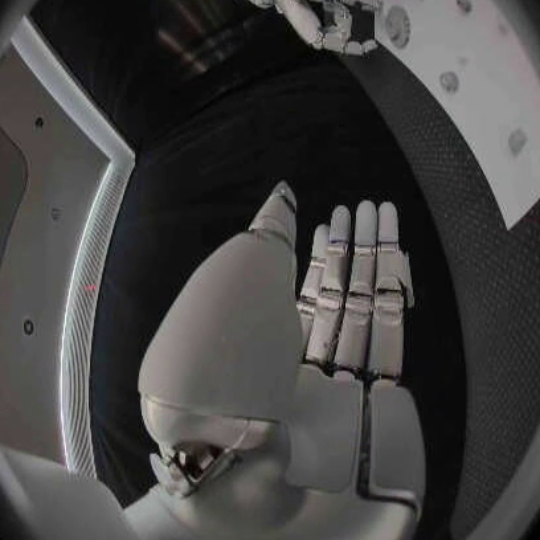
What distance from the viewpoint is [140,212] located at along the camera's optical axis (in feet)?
3.30

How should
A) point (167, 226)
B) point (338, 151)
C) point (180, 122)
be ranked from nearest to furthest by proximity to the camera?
1. point (338, 151)
2. point (167, 226)
3. point (180, 122)

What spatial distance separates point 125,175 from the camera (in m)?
1.31

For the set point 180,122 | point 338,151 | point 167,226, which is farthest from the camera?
point 180,122

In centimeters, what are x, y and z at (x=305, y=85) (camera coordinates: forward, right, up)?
(69.6, 17.6, 72.1)

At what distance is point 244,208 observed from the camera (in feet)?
2.11

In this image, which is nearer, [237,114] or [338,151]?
[338,151]

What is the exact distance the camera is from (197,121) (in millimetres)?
1004

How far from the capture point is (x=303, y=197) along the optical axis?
55.9 centimetres

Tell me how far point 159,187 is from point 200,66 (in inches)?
28.01

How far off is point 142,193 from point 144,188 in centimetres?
3.7

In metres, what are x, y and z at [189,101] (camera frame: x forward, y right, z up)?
(1.044, -0.601, 1.007)

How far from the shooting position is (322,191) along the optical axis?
1.763 ft

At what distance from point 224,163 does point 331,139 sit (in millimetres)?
473

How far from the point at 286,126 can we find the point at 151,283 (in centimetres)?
85.0

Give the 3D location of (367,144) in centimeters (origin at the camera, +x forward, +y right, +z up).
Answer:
(50.4, 33.2, 33.5)

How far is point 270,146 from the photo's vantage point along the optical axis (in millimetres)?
672

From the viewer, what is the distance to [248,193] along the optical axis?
65.2cm

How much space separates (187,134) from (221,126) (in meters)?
0.34

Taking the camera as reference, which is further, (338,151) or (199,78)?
(199,78)

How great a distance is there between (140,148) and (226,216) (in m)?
1.61

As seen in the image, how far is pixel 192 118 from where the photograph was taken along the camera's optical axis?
1060 mm

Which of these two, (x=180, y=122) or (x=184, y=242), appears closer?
(x=184, y=242)
